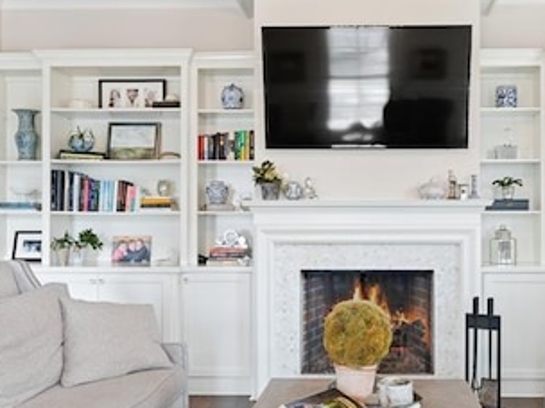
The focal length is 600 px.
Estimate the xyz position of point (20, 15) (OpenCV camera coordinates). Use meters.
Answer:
(-1.88, -1.43, 4.94)

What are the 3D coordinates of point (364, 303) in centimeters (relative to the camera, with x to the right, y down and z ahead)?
(35, 37, 220)

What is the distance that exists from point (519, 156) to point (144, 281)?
9.22 feet

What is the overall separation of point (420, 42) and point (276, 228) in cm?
152

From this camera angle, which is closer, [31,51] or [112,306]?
[112,306]

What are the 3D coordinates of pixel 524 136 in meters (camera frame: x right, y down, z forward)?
(1.88, -0.50, 4.24)

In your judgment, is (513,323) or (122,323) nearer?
(122,323)

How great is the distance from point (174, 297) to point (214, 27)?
2.04 metres

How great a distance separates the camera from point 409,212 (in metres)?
3.74

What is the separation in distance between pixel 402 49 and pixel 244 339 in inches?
87.3

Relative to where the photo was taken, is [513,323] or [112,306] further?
[513,323]

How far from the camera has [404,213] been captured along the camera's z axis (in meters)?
3.75

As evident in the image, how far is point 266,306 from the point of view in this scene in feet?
12.9

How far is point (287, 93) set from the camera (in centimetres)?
395

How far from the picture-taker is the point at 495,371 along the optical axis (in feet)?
12.5

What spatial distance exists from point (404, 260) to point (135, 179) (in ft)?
7.16

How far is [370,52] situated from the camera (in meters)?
3.84

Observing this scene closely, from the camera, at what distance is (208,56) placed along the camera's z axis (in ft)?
14.2

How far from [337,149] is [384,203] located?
0.49 metres

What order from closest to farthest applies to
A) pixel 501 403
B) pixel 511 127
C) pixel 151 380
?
pixel 151 380 < pixel 501 403 < pixel 511 127

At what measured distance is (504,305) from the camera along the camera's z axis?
12.6ft

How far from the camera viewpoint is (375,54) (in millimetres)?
3842

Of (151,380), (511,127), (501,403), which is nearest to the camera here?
(151,380)
